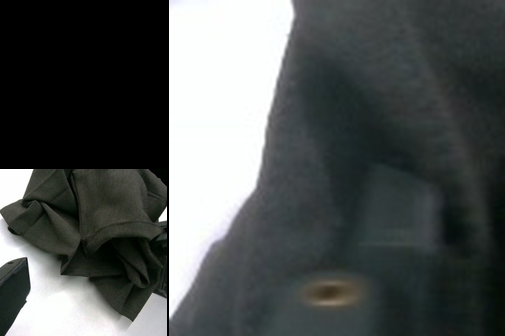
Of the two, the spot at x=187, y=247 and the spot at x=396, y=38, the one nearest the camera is the spot at x=396, y=38.
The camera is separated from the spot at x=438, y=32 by 9.6 cm.
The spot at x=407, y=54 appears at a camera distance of 9.2 cm.
